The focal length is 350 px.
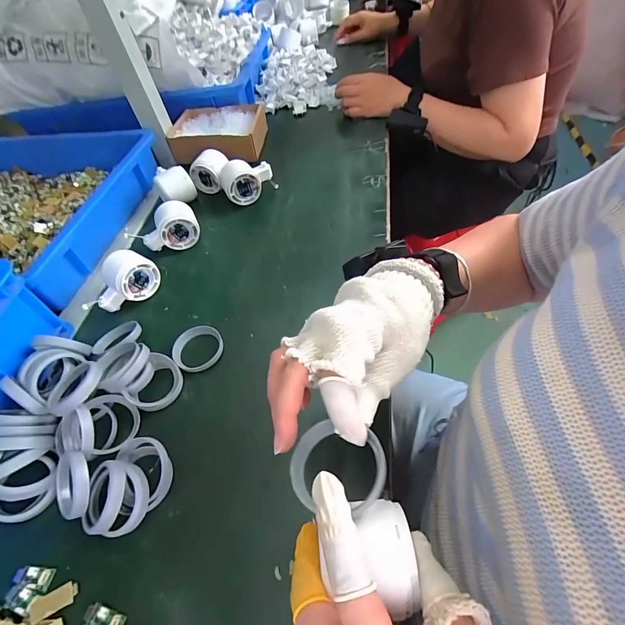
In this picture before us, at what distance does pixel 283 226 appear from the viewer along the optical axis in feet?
1.797

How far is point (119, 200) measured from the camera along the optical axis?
584 mm

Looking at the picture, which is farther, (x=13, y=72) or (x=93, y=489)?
(x=13, y=72)

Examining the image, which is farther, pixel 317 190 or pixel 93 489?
pixel 317 190

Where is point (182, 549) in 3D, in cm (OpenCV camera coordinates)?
(-11.2, 20.5, 30.2)

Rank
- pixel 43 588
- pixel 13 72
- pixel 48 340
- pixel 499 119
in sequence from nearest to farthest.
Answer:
pixel 43 588
pixel 48 340
pixel 499 119
pixel 13 72

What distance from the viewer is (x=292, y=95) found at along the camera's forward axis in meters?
0.830

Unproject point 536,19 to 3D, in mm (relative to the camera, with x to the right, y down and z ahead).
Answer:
(370, -484, 578)

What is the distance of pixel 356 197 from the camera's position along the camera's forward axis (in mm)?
570

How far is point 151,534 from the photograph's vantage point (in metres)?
0.309

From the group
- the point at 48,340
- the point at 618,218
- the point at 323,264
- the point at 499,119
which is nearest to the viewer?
the point at 618,218

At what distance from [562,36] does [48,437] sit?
102.5 centimetres

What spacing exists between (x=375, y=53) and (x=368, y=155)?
1.973ft

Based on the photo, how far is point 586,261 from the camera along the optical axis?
0.718 feet

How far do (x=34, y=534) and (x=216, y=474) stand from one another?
0.170 metres

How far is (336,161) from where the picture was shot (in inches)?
25.80

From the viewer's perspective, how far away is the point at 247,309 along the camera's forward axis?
44.9 cm

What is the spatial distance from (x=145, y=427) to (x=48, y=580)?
137 mm

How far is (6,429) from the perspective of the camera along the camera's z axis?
337 millimetres

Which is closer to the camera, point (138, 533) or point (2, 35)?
point (138, 533)

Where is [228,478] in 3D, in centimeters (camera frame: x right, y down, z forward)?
(-8.3, 16.4, 34.4)

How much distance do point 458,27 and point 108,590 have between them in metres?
0.969

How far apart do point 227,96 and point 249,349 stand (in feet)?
1.911
